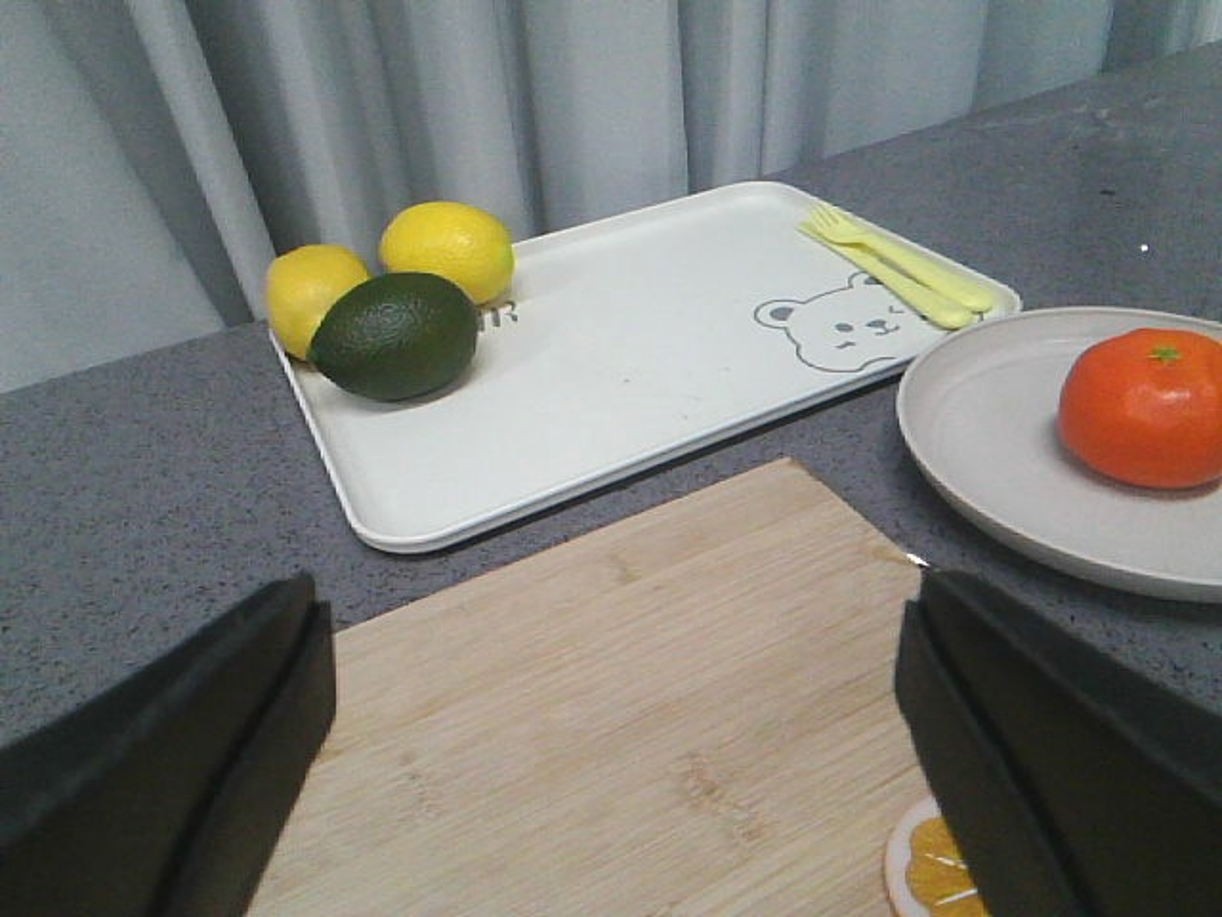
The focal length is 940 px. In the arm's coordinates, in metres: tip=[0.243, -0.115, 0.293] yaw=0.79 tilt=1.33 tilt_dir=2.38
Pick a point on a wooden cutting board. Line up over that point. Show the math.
Wooden cutting board: at (642, 721)
Where the gripper would land: below the picture
Error right in the picture ≈ 0.003 m
Error up in the picture ≈ 0.122 m
Picture right, in the arm's axes = (cos(yaw), sin(yaw)) = (cos(0.79), sin(0.79)) = (0.704, 0.710)
Picture up, in the arm's axes = (-sin(yaw), cos(yaw)) = (-0.710, 0.704)
Move = error right · picture right + error up · picture up = 0.003 · (0.704, 0.710) + 0.122 · (-0.710, 0.704) = (-0.085, 0.088) m
Goal = tip + move = (0.243, -0.115) + (-0.085, 0.088) = (0.158, -0.027) m
Length of the move = √((-0.085)² + 0.088²) = 0.122 m
Lined up before the move (within 0.02 m)? 0.122 ≥ 0.02, so no
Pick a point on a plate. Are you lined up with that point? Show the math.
Plate: at (978, 396)
Where the gripper would land: below the picture
Error right in the picture ≈ 0.175 m
Error up in the picture ≈ 0.317 m
Picture right, in the arm's axes = (cos(yaw), sin(yaw)) = (cos(0.79), sin(0.79)) = (0.704, 0.710)
Picture up, in the arm's axes = (-sin(yaw), cos(yaw)) = (-0.710, 0.704)
Move = error right · picture right + error up · picture up = 0.175 · (0.704, 0.710) + 0.317 · (-0.710, 0.704) = (-0.102, 0.347) m
Goal = tip + move = (0.243, -0.115) + (-0.102, 0.347) = (0.141, 0.232) m
Length of the move = √((-0.102)² + 0.347²) = 0.362 m
Lined up (within 0.02 m)? 0.362 ≥ 0.02, so no
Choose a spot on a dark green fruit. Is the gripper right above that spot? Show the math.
Dark green fruit: at (396, 339)
Where the gripper would land: below the picture
Error right in the picture ≈ -0.114 m
Error up in the picture ≈ 0.336 m
Picture right, in the arm's axes = (cos(yaw), sin(yaw)) = (cos(0.79), sin(0.79)) = (0.704, 0.710)
Picture up, in the arm's axes = (-sin(yaw), cos(yaw)) = (-0.710, 0.704)
Move = error right · picture right + error up · picture up = -0.114 · (0.704, 0.710) + 0.336 · (-0.710, 0.704) = (-0.319, 0.156) m
Goal = tip + move = (0.243, -0.115) + (-0.319, 0.156) = (-0.076, 0.041) m
Length of the move = √((-0.319)² + 0.156²) = 0.355 m
Lined up (within 0.02 m)? 0.355 ≥ 0.02, so no
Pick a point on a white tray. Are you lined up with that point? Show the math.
White tray: at (663, 329)
Where the gripper would land: below the picture
Error right in the picture ≈ 0.023 m
Error up in the picture ≈ 0.410 m
Picture right, in the arm's axes = (cos(yaw), sin(yaw)) = (cos(0.79), sin(0.79)) = (0.704, 0.710)
Picture up, in the arm's axes = (-sin(yaw), cos(yaw)) = (-0.710, 0.704)
Move = error right · picture right + error up · picture up = 0.023 · (0.704, 0.710) + 0.410 · (-0.710, 0.704) = (-0.275, 0.305) m
Goal = tip + move = (0.243, -0.115) + (-0.275, 0.305) = (-0.032, 0.190) m
Length of the move = √((-0.275)² + 0.305²) = 0.411 m
Lined up (within 0.02 m)? 0.411 ≥ 0.02, so no
